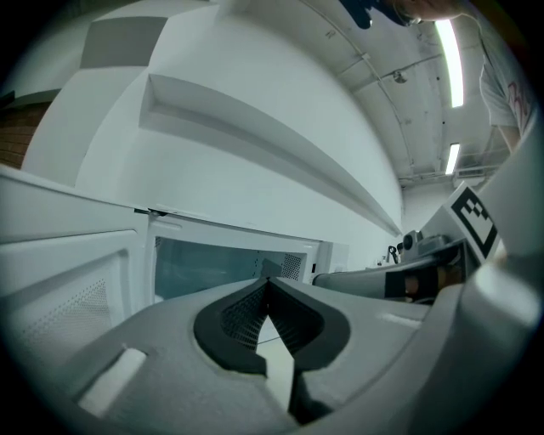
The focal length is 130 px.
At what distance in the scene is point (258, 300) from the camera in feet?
0.296

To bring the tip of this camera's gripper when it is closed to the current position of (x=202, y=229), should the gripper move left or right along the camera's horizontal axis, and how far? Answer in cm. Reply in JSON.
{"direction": "left", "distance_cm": 10.1}

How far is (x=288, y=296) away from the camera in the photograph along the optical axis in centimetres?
7.6

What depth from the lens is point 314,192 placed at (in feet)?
2.656

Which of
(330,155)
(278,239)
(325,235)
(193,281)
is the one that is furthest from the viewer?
(325,235)

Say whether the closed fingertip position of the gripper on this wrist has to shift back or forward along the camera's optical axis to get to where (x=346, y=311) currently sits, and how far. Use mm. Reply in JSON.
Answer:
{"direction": "back", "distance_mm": 59}

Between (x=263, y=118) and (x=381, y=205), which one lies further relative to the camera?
(x=381, y=205)

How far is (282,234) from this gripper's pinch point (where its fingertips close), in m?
0.128

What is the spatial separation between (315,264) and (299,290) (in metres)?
0.237

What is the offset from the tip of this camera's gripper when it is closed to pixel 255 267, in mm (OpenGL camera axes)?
(-61, -140, -343)

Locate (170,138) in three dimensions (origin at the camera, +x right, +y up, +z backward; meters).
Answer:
(-0.406, 0.315, -0.399)

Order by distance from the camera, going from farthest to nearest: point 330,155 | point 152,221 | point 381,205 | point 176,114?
point 381,205
point 330,155
point 176,114
point 152,221

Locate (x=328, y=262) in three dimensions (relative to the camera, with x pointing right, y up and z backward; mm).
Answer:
(134, -110, -270)

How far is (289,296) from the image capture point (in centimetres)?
7.6

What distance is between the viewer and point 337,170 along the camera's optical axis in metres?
0.772

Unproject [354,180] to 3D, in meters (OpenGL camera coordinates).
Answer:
(0.632, 0.257, -0.838)

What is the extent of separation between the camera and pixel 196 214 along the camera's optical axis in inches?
17.95

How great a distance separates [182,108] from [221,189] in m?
0.431

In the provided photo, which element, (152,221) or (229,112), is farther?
(229,112)

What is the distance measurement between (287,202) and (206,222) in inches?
21.88

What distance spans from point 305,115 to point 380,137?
205.9cm

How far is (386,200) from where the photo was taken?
4.404 ft

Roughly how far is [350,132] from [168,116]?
1241mm

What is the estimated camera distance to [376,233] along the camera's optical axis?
4.910ft

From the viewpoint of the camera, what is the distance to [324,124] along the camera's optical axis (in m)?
0.654

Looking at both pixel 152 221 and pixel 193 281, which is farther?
pixel 193 281

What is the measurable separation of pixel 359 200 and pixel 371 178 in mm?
260
